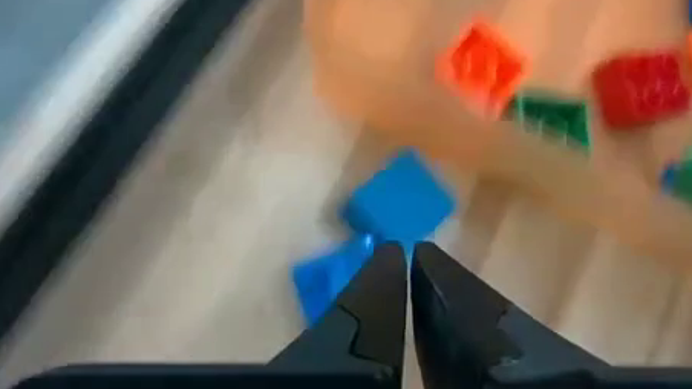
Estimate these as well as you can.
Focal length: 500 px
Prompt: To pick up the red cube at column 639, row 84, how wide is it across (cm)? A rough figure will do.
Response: 4

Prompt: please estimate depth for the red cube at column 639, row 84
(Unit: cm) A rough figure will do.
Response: 23

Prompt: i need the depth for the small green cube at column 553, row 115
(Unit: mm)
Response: 218

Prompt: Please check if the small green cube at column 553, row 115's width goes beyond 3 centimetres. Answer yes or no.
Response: no

